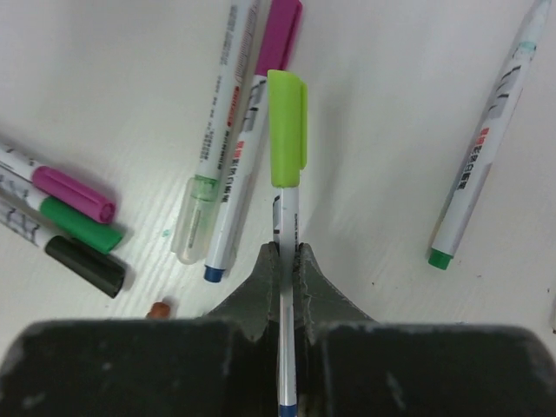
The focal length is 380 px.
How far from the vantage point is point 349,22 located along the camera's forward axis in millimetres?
175

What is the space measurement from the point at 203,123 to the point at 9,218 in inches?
4.20

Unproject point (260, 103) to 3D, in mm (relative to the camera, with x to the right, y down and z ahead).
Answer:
(-8, -48, 174)

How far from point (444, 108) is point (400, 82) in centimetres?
2.3

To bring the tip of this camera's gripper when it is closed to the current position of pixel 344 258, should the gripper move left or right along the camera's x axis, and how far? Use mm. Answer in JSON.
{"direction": "right", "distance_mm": 28}

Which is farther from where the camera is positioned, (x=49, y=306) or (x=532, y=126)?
(x=49, y=306)

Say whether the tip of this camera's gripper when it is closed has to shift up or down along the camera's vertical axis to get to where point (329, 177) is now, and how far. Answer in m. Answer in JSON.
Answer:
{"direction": "up", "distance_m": 0.032}

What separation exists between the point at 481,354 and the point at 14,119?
0.229m

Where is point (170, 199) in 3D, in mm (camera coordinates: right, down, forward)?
(-53, -4, 188)

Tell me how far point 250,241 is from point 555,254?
14.5cm

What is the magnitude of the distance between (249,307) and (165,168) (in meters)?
0.122

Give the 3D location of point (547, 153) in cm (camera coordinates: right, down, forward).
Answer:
(12.6, -2.6, 16.9)

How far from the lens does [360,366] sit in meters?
0.032

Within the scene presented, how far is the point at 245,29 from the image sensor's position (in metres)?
0.174

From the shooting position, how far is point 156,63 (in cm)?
18.5

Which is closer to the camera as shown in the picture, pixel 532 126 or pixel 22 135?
pixel 532 126

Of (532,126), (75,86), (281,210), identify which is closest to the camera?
(281,210)

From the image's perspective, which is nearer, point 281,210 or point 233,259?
point 281,210

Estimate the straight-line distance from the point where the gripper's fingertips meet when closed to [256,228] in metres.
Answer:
0.039

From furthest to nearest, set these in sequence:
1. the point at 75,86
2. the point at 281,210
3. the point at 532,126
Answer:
the point at 75,86 → the point at 532,126 → the point at 281,210

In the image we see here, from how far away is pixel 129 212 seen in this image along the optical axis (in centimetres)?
19.1

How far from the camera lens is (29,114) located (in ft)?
0.634

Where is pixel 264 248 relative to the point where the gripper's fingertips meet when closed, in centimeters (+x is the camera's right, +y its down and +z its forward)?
(-0.9, -0.3, -1.6)

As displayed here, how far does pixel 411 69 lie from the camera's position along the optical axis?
0.173m

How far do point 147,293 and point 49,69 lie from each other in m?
0.122

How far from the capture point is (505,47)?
0.551 feet

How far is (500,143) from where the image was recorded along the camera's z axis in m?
0.170
